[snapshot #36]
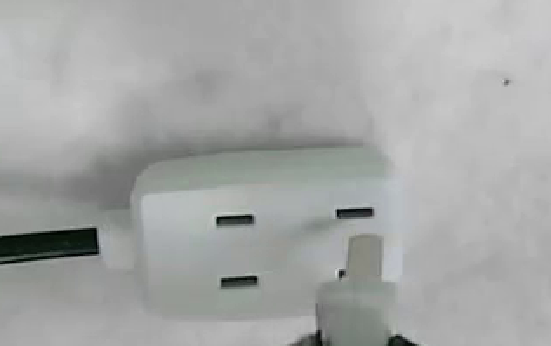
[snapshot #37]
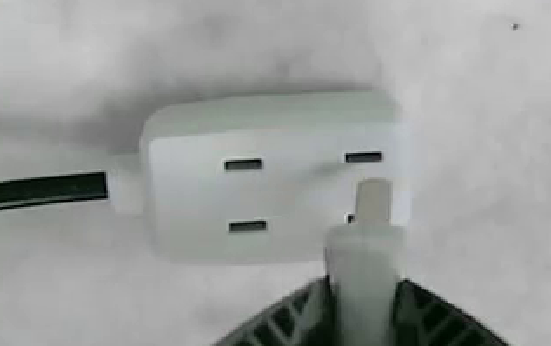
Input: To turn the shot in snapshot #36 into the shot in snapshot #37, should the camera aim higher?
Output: No.
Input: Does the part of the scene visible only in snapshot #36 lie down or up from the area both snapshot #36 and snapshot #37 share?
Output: Up.
